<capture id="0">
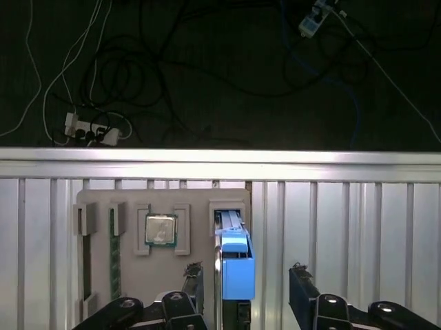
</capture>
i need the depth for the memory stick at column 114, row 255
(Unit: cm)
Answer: 30.4
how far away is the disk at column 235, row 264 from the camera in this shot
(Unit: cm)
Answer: 17.2
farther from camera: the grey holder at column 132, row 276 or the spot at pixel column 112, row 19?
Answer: spot at pixel column 112, row 19
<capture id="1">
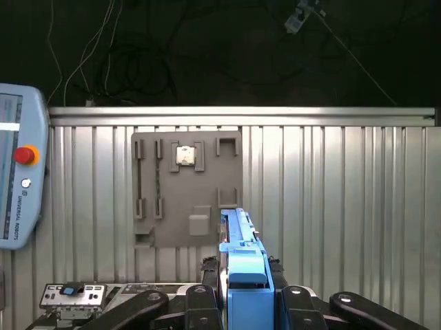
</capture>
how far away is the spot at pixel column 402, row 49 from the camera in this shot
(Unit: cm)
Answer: 136.0
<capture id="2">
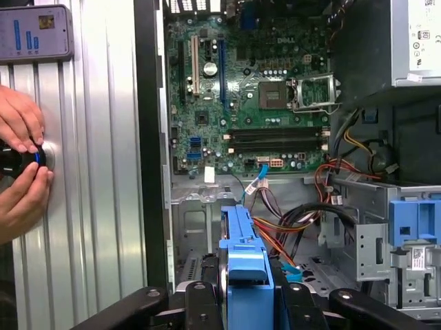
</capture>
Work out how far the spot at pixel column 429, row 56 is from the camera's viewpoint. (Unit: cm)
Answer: 27.7
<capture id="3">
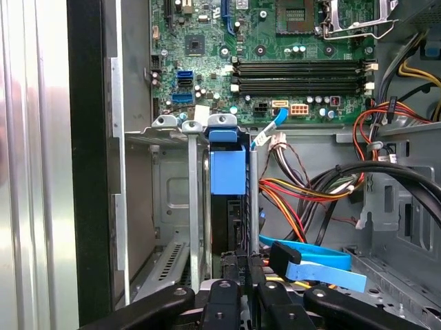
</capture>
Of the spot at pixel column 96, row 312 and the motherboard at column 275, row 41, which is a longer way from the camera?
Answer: motherboard at column 275, row 41
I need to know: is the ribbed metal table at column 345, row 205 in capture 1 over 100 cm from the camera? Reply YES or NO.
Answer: NO
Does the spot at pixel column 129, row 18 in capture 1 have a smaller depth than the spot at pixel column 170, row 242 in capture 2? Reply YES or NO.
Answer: NO
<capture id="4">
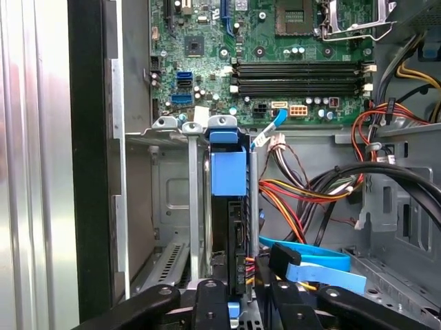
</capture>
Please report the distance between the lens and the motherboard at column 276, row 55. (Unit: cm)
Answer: 30.3
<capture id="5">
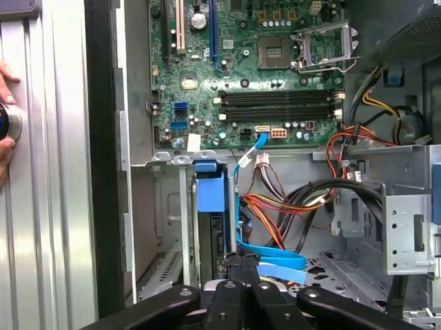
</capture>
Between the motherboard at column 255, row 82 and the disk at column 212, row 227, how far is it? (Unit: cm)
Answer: 21.5
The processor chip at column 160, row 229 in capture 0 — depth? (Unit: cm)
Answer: 31.0
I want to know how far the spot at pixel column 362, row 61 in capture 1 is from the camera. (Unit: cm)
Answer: 135.7
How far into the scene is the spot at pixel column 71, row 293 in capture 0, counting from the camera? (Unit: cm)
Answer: 33.1
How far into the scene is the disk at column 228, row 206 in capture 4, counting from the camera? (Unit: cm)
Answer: 17.1
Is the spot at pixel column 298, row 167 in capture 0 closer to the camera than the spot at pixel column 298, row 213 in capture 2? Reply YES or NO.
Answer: YES
